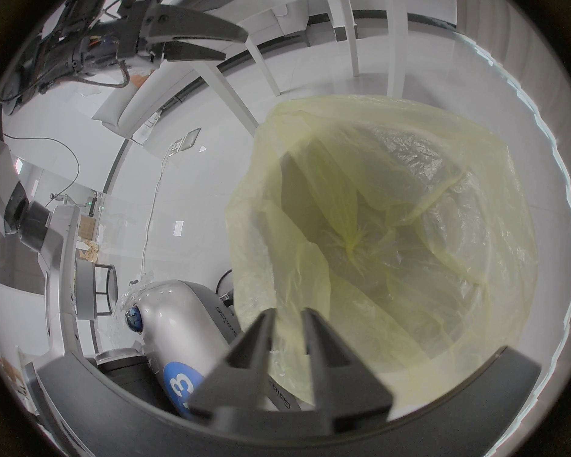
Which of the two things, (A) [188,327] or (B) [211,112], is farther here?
(B) [211,112]

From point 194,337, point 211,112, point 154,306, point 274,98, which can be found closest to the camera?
point 194,337

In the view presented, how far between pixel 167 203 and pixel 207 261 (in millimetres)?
449

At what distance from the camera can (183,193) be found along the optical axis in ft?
2.026

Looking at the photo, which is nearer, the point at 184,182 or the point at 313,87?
the point at 313,87

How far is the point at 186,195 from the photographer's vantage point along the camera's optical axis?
60.3cm

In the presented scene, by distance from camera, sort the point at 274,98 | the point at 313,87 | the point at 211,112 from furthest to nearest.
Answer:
the point at 211,112
the point at 274,98
the point at 313,87

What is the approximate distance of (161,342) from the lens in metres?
0.154

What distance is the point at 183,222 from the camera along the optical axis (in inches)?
22.50

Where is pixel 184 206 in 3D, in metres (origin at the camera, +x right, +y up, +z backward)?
(-0.430, 0.095, -0.593)

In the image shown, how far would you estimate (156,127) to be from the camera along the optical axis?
1260mm

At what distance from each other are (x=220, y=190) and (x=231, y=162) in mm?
112

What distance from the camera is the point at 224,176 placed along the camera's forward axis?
1.734ft

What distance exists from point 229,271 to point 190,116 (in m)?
1.127

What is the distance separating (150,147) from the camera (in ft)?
3.565

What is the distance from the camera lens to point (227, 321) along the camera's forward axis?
0.642 ft

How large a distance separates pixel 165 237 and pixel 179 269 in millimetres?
200

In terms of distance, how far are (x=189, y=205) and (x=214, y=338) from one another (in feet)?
1.864

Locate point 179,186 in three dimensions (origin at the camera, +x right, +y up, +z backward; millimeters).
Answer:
(-502, 201, -648)

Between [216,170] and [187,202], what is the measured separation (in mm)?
188

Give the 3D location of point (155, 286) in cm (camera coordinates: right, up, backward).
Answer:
(-22.2, -9.9, -21.2)

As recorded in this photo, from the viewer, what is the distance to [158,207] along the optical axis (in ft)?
2.279

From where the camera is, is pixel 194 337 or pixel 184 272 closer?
pixel 194 337
